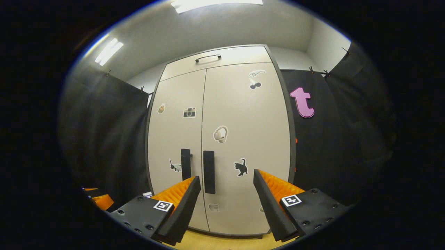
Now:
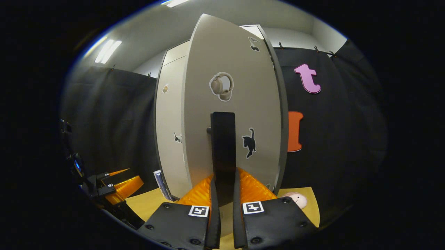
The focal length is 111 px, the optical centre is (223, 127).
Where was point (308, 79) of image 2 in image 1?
[303, 103]
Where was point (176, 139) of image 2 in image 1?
[171, 167]
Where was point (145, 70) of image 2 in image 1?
[139, 82]
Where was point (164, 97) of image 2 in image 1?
[158, 118]
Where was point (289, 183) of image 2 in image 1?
hidden
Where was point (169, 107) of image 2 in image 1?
[165, 130]
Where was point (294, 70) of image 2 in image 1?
[290, 94]
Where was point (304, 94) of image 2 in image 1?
[298, 119]
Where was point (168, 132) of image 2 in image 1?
[162, 157]
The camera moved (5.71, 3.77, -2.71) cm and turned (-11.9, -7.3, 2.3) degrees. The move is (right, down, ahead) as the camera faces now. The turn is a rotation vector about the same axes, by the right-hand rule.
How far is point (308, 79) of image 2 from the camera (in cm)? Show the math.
Same point in image 1: (303, 103)
Lens distortion: too large to triangulate
Depth ≈ 56.6 cm
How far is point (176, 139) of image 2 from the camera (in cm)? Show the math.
Same point in image 1: (171, 167)
Lens distortion: too large to triangulate
Depth ≈ 42.4 cm
